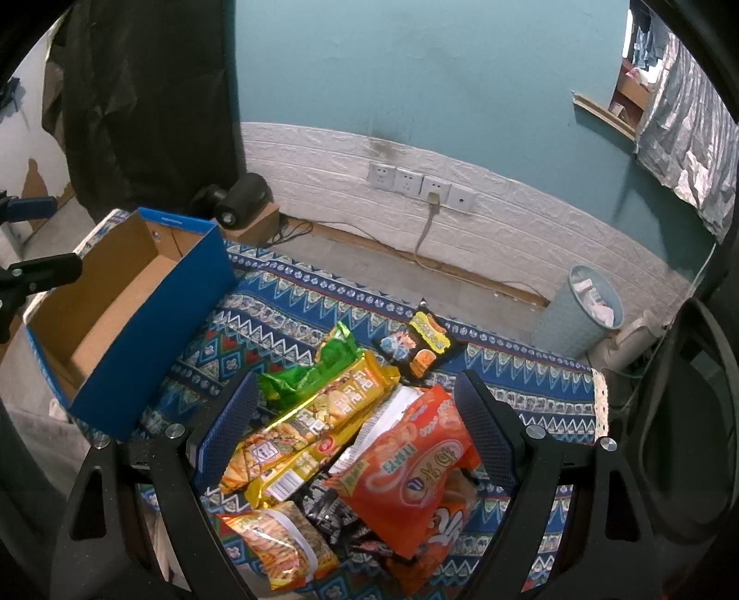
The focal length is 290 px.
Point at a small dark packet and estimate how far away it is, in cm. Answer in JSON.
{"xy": [421, 345], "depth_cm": 33.5}
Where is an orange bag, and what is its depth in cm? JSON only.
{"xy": [393, 486], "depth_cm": 20.1}
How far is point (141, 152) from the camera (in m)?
0.528
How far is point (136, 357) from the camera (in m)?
0.251
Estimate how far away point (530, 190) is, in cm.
66.7
